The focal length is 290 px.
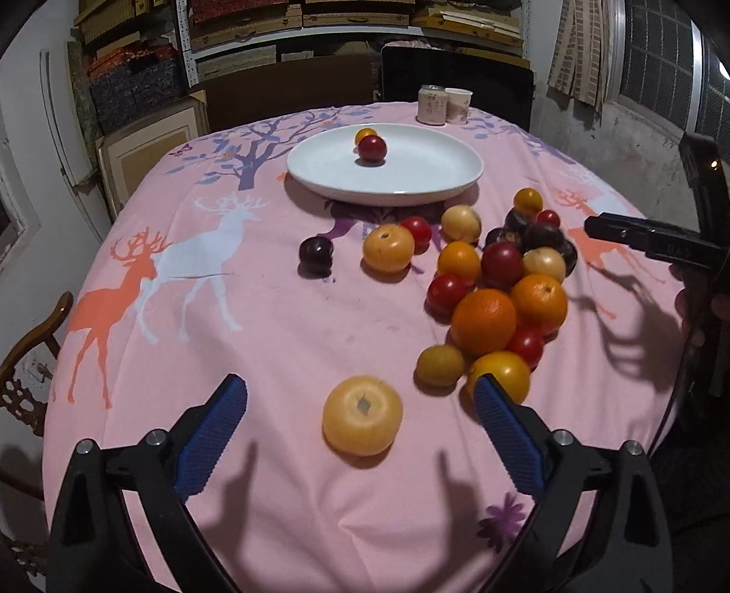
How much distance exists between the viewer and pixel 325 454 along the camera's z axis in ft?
0.46

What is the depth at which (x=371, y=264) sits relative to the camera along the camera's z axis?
0.23 metres

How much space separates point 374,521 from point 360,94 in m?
1.55

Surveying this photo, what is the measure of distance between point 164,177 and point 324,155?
1.007ft

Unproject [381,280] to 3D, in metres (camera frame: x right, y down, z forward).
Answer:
(0.013, -0.013, 0.233)

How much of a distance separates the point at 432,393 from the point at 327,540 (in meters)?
0.11

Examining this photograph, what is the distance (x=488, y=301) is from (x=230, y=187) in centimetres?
36.3

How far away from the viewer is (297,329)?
19.9 centimetres

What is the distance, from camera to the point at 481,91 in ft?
4.01

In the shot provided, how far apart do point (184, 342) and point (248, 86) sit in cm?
137.0

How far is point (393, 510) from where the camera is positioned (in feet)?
0.39

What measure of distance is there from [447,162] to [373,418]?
36.9 centimetres

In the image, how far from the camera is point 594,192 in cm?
36.3

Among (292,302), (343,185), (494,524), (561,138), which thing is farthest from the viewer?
(561,138)

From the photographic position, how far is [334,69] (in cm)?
107.7

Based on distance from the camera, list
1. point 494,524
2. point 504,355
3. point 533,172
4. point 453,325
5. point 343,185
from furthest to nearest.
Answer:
1. point 533,172
2. point 343,185
3. point 453,325
4. point 504,355
5. point 494,524

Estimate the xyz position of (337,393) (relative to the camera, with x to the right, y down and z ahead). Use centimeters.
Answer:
(-1.4, 4.9, 14.0)

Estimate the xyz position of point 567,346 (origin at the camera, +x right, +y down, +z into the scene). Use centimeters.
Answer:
(15.4, 3.7, 17.9)

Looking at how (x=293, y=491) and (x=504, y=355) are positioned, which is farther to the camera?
(x=504, y=355)

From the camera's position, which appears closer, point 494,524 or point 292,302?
point 494,524

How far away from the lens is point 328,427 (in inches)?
5.29

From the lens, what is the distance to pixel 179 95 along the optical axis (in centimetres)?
95.4

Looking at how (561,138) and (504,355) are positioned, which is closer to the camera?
(504,355)
